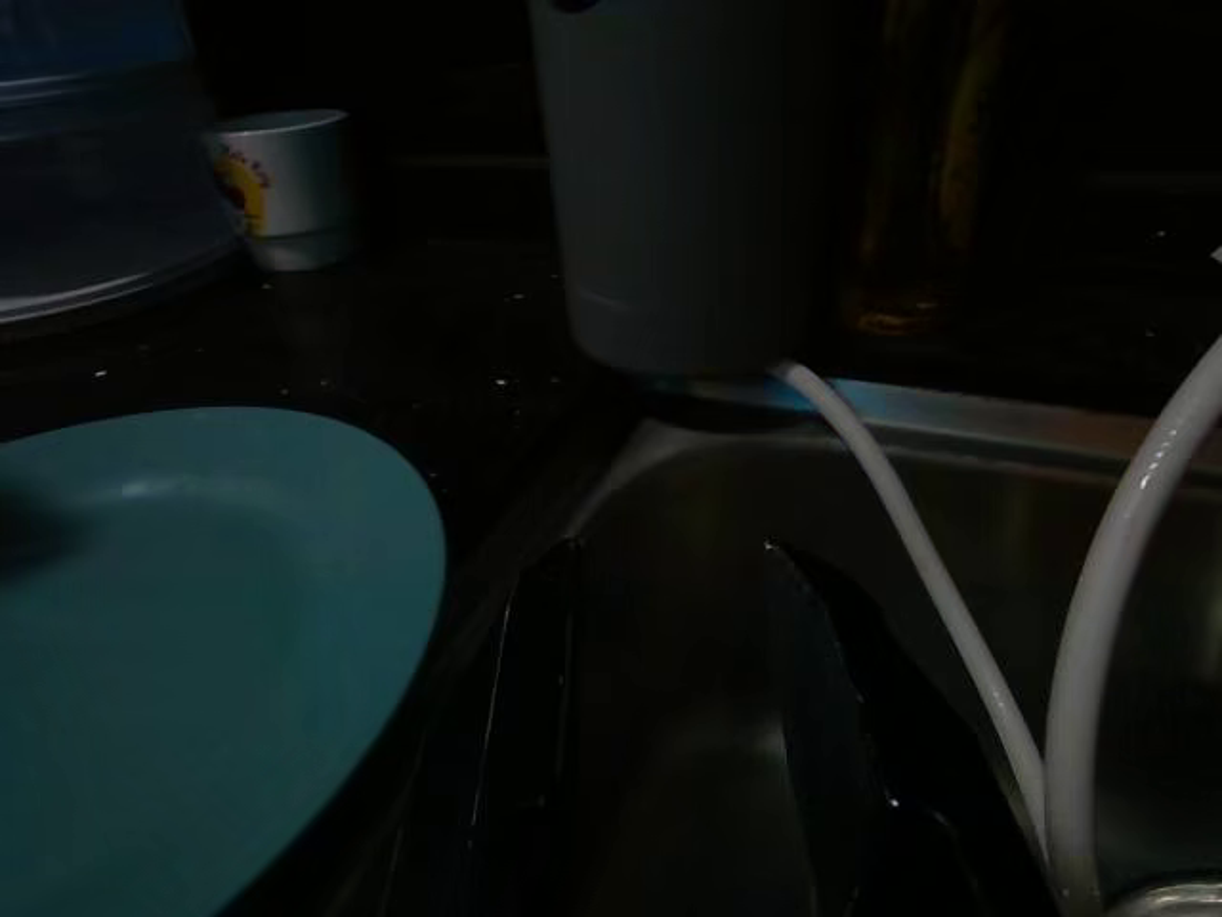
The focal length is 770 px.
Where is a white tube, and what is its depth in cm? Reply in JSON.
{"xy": [1186, 421], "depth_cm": 17.5}
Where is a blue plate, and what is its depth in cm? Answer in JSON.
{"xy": [222, 572], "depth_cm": 22.6}
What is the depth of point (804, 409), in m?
0.33
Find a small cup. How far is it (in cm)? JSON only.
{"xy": [277, 161], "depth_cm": 42.9}
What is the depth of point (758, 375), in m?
0.33
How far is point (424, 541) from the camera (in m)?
0.20
